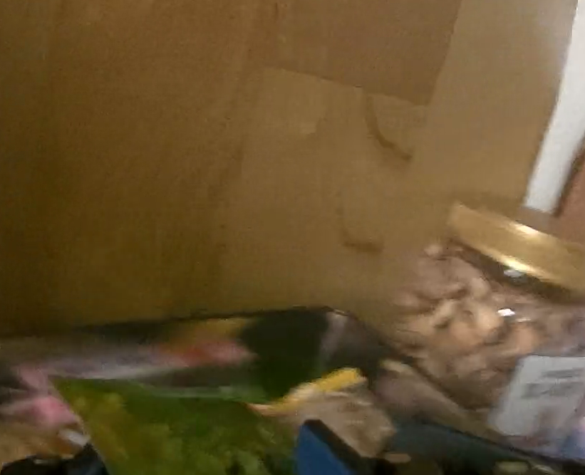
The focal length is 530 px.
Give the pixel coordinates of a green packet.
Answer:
(194,447)

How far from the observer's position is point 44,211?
0.22 m

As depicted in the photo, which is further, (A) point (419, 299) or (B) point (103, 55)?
(A) point (419, 299)

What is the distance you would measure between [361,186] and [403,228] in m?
0.04

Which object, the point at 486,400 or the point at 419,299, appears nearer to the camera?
the point at 486,400

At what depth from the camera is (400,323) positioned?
0.28 m

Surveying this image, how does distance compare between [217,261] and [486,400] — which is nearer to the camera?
[486,400]

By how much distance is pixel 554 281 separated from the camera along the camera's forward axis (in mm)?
212

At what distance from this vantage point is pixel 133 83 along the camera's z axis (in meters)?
0.21

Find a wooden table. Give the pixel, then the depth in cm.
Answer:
(65, 105), 20.3 cm

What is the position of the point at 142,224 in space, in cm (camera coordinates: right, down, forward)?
(-6.8, -0.7, 23.8)

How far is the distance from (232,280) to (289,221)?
0.138 ft

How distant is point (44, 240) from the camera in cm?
22.5

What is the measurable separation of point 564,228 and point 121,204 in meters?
0.22

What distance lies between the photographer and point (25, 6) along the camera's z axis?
17.9 cm

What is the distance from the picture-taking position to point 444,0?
0.753 feet

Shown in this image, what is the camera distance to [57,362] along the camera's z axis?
0.550 feet

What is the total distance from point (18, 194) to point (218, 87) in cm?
9.9

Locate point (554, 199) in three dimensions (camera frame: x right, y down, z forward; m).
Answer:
(0.162, -0.027, 0.300)
